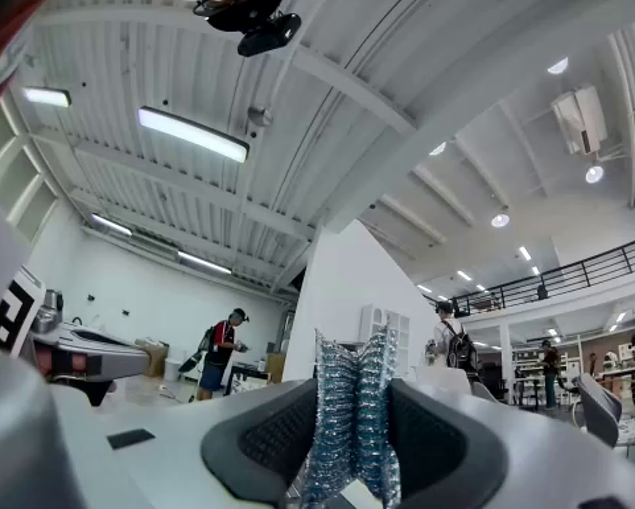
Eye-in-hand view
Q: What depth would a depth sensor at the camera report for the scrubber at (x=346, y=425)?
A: 0.07 metres
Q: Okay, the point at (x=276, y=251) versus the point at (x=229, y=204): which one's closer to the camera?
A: The point at (x=229, y=204)
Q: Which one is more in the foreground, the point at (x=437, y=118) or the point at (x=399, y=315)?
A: The point at (x=437, y=118)
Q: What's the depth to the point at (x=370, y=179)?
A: 1.71 metres
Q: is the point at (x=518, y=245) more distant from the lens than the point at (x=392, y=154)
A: Yes
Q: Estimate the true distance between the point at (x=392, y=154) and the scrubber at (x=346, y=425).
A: 1.74 metres
